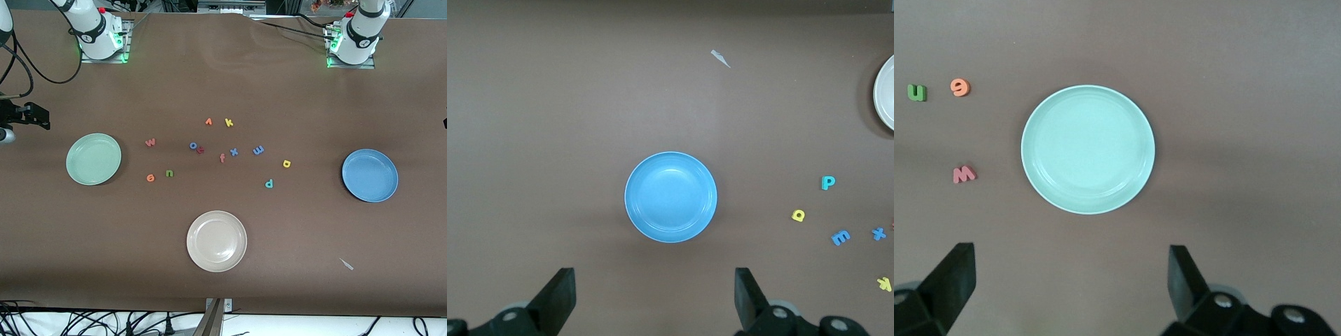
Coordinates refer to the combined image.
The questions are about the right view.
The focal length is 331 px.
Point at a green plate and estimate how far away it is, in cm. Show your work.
Pixel: (1087, 149)
Opposite edges: (1021, 149), (1155, 149)
Size in the image = 1155 - 1021 = 134 px
Real size ≈ 20.0 cm
Distance from the camera = focal length × real size / size in the image = 331 × 20.0 / 134 = 49.4 cm
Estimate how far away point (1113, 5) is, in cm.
46.9
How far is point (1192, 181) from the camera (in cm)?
52.1
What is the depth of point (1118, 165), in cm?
51.5
